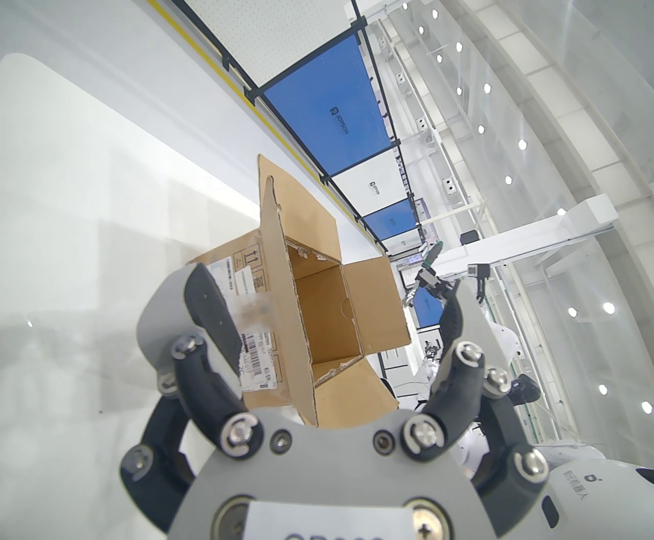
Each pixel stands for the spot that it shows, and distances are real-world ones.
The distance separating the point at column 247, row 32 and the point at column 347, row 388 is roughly 250.0 centimetres.
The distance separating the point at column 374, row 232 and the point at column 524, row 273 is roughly 416.6 centimetres.
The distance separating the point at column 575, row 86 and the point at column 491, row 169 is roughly 240.9 centimetres.
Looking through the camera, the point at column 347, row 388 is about 39.9 centimetres away.
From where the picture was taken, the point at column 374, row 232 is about 511.3 centimetres away.
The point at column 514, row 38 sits 430.1 centimetres from the camera.
